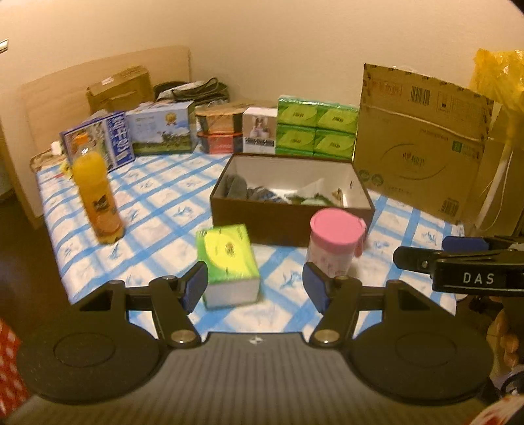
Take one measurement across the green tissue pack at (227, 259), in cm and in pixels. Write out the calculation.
Real size ≈ 14.8 cm
Edges: (223, 226), (234, 305)
Apparent size = sqrt((234 - 223)^2 + (305 - 226)^2) = 80 px
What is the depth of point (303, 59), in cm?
118.5
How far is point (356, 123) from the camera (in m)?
0.693
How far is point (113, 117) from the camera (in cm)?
79.8
